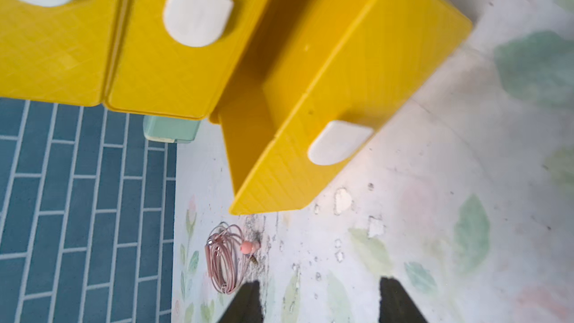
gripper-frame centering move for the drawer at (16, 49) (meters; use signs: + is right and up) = -0.165, 0.046
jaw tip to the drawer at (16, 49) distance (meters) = 0.199
